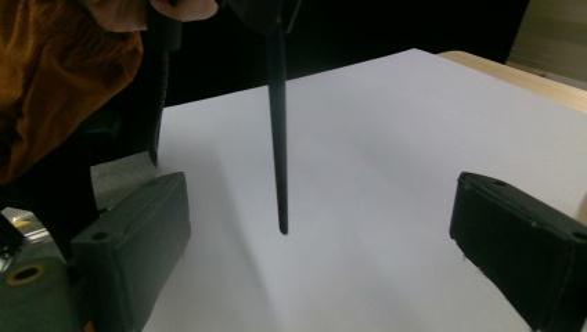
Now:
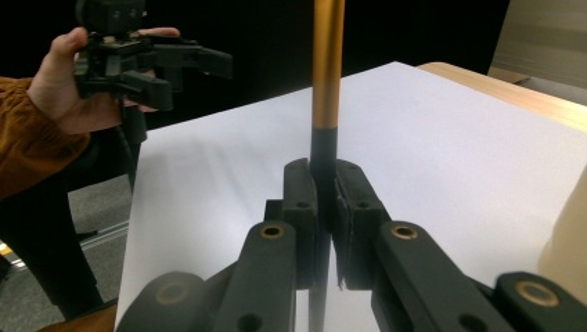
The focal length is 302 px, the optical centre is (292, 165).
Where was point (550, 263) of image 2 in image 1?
hidden
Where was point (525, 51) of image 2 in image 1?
[543, 46]
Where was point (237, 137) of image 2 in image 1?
[257, 116]
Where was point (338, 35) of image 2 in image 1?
moved
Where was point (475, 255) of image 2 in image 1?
hidden
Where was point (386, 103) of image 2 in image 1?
[406, 88]
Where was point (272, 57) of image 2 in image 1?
[287, 41]
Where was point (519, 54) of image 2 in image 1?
[537, 49]
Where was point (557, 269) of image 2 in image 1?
hidden
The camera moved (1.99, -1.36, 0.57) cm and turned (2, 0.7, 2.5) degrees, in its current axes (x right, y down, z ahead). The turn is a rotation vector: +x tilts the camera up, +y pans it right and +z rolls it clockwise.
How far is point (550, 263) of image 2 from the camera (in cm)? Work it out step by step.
In image 1: hidden, so can't triangulate
Estimated depth ≈ 18.9 cm
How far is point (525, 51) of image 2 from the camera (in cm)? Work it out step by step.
In image 1: (543, 46)
Lens distortion: small
Corrected for the turn = (543, 46) rotated by (-2, -0.7, -2.5) degrees = (528, 49)
Shift in x = 528 - 525 = 3 px, too small to triangulate
Estimated depth ≈ 135.0 cm
